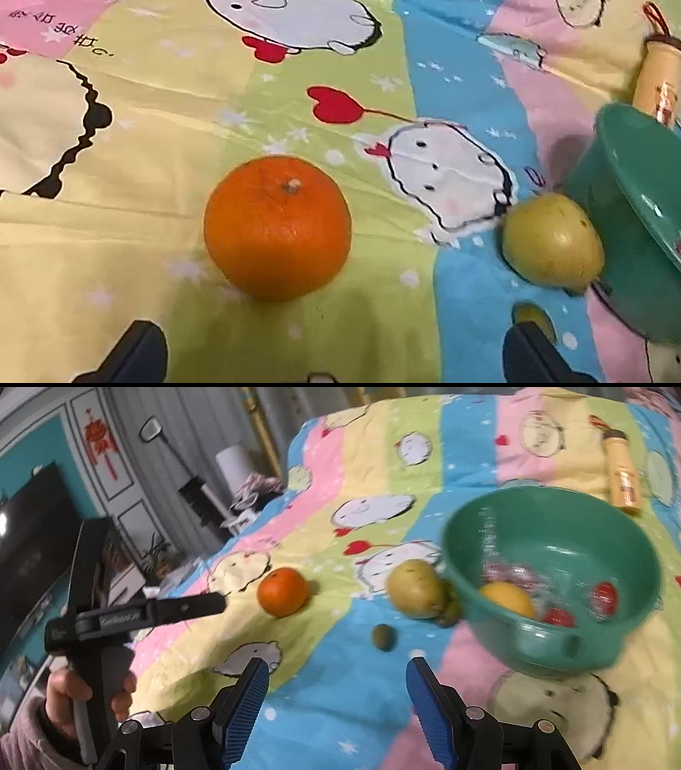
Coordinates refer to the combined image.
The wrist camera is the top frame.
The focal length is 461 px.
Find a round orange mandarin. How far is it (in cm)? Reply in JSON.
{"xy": [277, 226], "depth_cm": 17.7}
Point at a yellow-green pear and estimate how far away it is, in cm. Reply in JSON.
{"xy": [553, 238], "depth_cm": 23.8}
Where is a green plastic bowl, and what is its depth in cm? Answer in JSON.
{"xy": [676, 229], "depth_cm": 35.8}
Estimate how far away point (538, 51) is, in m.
0.548
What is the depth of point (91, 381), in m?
0.080
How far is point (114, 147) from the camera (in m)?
0.221
